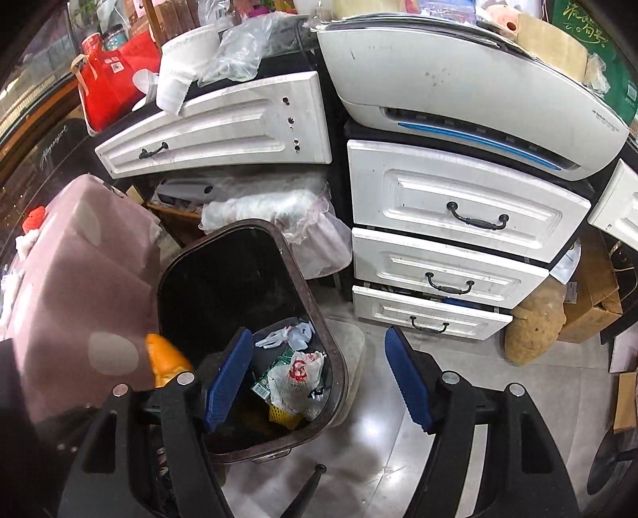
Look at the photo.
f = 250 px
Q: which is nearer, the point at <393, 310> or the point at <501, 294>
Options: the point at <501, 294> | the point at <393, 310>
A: the point at <501, 294>
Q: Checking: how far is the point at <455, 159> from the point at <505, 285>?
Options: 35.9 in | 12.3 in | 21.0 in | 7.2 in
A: 12.3 in
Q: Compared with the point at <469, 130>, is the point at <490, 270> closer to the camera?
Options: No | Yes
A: No
